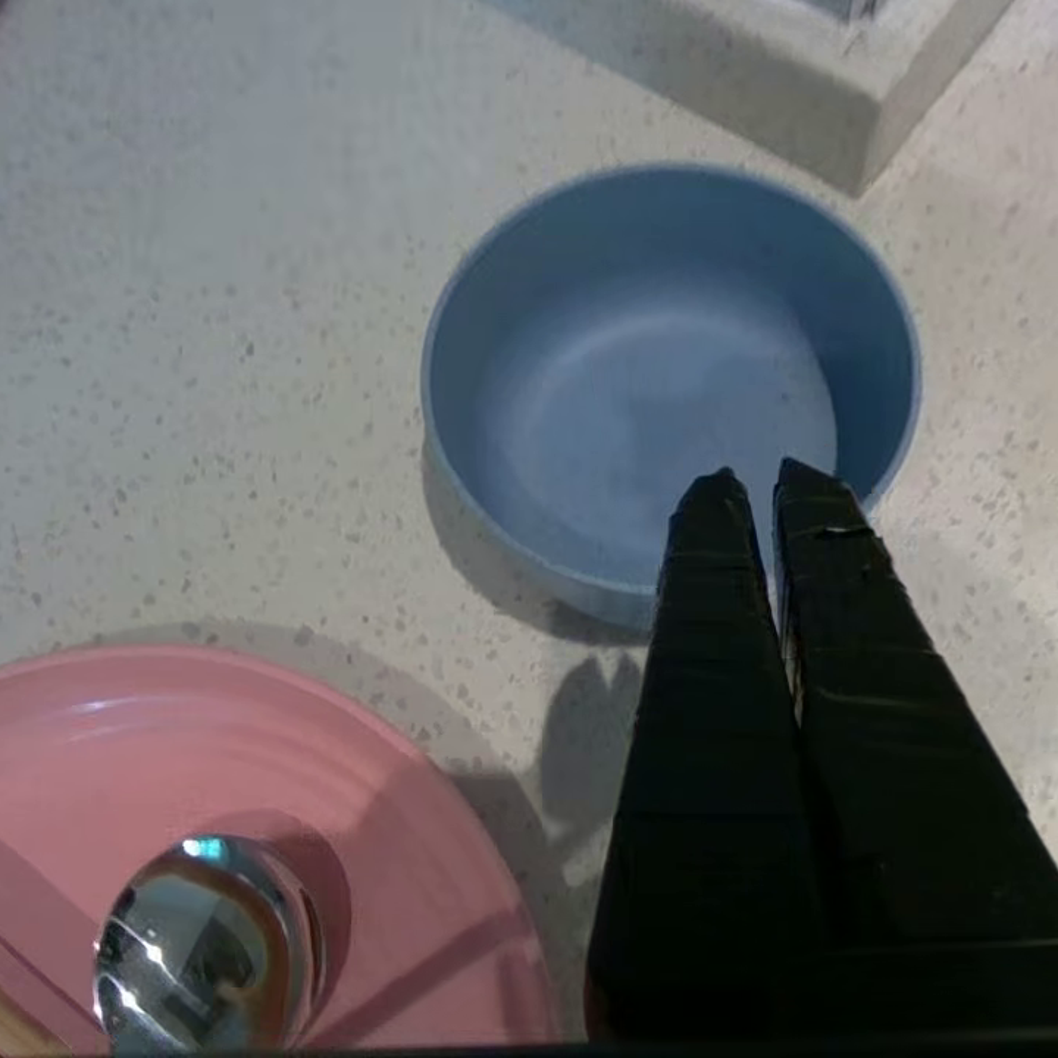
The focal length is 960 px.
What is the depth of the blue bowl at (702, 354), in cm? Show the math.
Real span ~ 13.9 cm
Edges: (434, 503), (876, 258)
Span in pixels = sqrt((876 - 434)**2 + (503 - 258)**2) = 505 px
Distance from the camera = focal length * real span / span in pixels = 960 * 13.9 / 505 = 26.4 cm
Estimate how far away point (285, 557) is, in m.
0.269
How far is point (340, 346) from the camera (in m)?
0.296
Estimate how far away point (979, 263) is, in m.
0.312
